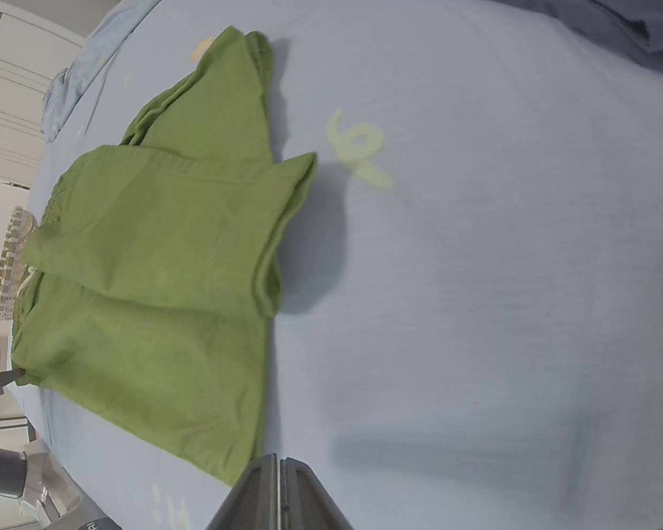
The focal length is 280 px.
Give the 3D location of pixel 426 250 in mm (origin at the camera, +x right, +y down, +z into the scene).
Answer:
(33, -5, 97)

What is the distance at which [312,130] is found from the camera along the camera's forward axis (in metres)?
0.131

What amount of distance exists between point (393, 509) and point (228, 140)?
0.623 ft

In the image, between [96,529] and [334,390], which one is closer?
[334,390]

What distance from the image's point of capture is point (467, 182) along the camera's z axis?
9.7cm

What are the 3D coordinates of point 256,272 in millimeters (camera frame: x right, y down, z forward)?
(-25, 2, 93)

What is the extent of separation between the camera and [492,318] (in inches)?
3.26

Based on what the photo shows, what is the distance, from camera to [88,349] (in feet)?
0.549

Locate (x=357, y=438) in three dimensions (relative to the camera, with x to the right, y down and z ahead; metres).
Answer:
(0.012, 0.061, 0.088)

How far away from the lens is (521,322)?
79 mm

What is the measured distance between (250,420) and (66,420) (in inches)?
12.42

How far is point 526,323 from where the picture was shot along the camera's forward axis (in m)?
0.078

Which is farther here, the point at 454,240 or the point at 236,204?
the point at 236,204

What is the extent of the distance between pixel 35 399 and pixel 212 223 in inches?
21.97

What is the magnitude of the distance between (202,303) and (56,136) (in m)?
1.159

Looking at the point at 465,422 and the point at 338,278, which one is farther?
the point at 338,278

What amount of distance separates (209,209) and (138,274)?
0.056 metres

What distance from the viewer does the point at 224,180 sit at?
5.32 inches

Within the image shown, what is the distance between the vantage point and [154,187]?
0.156 metres

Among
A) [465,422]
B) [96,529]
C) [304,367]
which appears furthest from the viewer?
[96,529]

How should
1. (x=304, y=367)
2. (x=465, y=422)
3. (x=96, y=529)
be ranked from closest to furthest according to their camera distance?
(x=465, y=422) < (x=304, y=367) < (x=96, y=529)

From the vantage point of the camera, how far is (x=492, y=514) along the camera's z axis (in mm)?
63

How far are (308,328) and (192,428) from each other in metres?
0.081
